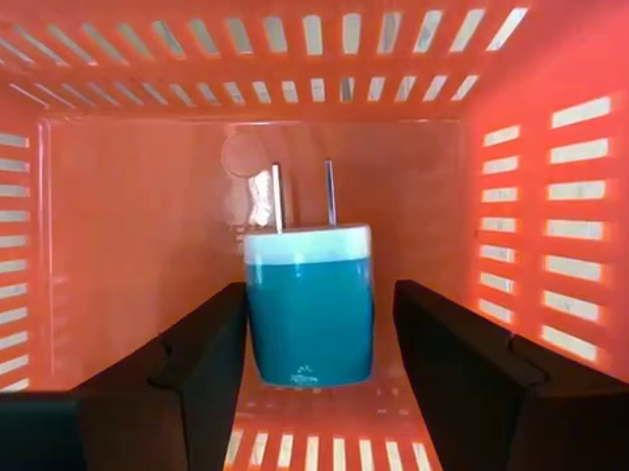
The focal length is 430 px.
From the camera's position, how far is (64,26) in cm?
7.9

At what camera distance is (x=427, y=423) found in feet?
0.298

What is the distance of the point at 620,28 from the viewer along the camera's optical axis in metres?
0.072

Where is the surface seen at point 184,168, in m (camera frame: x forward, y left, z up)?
(0.123, 0.038, 0.020)

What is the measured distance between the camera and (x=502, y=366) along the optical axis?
0.066 metres

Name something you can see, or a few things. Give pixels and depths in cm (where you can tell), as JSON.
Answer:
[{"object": "orange tray", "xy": [554, 196]}, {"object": "teal plug block", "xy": [309, 304], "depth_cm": 9.3}]

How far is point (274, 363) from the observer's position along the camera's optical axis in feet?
0.313

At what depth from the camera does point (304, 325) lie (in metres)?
0.093

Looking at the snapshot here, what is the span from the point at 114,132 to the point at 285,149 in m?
0.051

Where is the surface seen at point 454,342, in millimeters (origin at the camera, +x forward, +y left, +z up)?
(78, -25, -19)

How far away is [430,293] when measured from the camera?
0.098 m

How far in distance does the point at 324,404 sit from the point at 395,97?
0.093 m

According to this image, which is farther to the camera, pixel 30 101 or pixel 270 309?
pixel 30 101

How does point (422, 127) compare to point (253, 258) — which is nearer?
point (253, 258)

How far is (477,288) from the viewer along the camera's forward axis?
123 mm

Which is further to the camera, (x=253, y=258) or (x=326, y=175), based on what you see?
(x=326, y=175)

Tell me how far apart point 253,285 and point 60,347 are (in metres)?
0.078

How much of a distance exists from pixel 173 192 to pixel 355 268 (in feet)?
0.201
